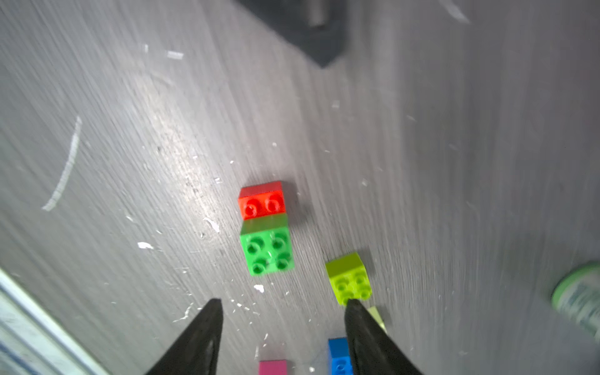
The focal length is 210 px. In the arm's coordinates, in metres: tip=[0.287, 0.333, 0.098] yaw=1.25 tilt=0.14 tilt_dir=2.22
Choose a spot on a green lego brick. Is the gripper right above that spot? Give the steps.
Green lego brick: pixel (268, 250)
Going straight down, the gripper lands at: (285, 245)
Offset right in the image ≈ -0.011 m
Offset up in the image ≈ -0.004 m
Image right, in the arm's axes = (cos(yaw), sin(yaw)) = (cos(1.25), sin(1.25)) = (0.315, 0.949)
Image up, in the arm's axes = (-sin(yaw), cos(yaw)) = (-0.949, 0.315)
Move = offset right * image right + offset up * image up = -0.011 * (0.315, 0.949) + (-0.004) * (-0.949, 0.315) = (0.000, -0.012) m
Target = tip + move = (0.287, 0.333) + (0.000, -0.012) = (0.287, 0.321) m
Distance to move = sqrt(0.000^2 + (-0.012)^2) = 0.012 m
Lined up (within 0.02 m)? 0.012 < 0.02, so yes
